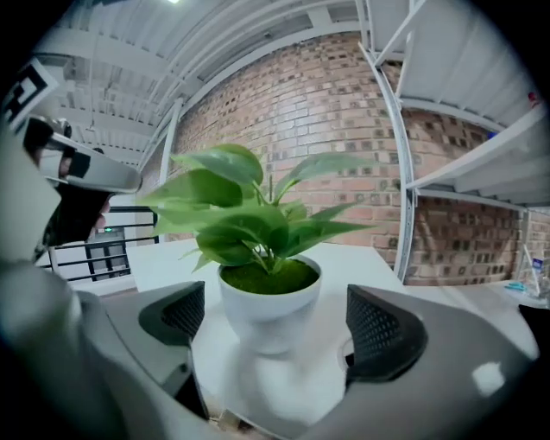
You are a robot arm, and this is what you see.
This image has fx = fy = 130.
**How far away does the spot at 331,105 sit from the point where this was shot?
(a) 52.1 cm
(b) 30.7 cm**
a

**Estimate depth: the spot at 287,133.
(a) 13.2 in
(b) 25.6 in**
b

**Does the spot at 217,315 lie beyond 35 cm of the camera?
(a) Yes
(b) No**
b

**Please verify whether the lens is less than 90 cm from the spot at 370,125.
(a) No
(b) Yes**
b

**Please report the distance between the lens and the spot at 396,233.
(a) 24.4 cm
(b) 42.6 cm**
b

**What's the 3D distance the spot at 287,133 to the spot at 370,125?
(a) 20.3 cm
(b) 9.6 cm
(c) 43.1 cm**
c

